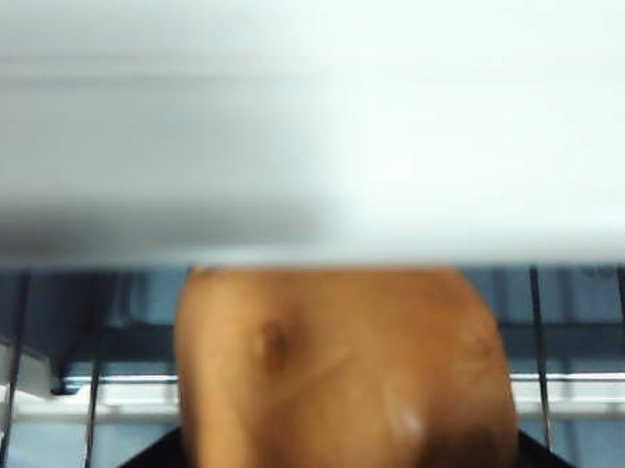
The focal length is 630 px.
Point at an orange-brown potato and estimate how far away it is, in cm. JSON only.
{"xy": [346, 401], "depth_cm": 9.2}
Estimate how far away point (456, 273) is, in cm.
10.3
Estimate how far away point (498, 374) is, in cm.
10.3
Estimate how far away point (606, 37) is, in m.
0.06
